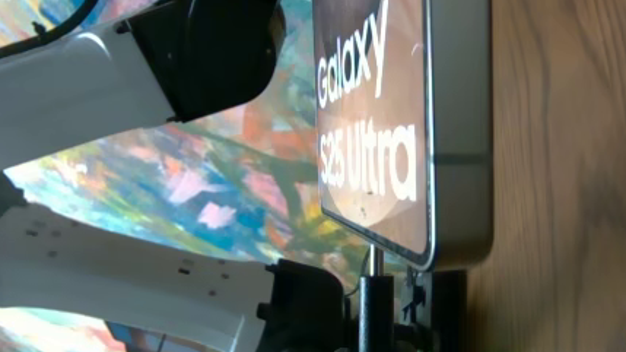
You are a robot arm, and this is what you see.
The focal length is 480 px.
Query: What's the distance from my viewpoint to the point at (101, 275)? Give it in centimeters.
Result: The camera is 33.1 cm from the point at (101, 275).
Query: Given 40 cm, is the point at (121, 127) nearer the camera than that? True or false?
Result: true
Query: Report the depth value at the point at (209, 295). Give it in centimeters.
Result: Depth: 34.2 cm.
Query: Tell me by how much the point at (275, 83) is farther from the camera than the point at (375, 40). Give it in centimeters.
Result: Estimated 91.2 cm.
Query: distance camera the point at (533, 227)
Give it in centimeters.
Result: 33.7 cm from the camera.
